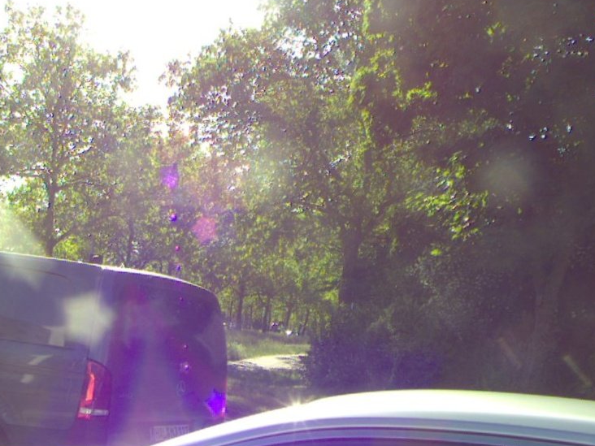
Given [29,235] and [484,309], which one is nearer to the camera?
[484,309]

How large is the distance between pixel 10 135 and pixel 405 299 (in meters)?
21.6

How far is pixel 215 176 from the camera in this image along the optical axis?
30.7m

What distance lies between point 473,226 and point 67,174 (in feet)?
78.5

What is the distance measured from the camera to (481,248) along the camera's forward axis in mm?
13942

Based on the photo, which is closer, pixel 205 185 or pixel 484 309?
pixel 484 309

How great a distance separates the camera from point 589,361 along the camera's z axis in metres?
15.8

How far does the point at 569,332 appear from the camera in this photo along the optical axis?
52.9ft

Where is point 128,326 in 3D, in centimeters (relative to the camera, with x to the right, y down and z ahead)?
(-106, 62, 491)

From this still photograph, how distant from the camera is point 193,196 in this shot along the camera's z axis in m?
30.9

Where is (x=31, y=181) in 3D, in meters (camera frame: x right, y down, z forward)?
(-13.50, -2.09, 39.76)

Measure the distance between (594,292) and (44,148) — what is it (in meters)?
23.3

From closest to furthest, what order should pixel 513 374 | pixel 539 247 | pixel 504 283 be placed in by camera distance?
1. pixel 539 247
2. pixel 513 374
3. pixel 504 283

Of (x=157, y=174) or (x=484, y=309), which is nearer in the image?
(x=484, y=309)

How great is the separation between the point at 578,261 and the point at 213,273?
16053 mm

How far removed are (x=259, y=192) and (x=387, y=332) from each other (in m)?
19.2

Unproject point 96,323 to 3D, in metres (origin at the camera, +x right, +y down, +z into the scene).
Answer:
(-1.30, 0.62, 5.02)

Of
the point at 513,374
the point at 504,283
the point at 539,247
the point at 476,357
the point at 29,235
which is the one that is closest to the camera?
the point at 539,247

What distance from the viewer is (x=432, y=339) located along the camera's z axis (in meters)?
15.7

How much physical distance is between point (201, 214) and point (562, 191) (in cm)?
2380

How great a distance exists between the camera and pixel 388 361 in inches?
644

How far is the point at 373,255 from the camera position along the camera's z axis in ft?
118

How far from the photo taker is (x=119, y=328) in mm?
4918
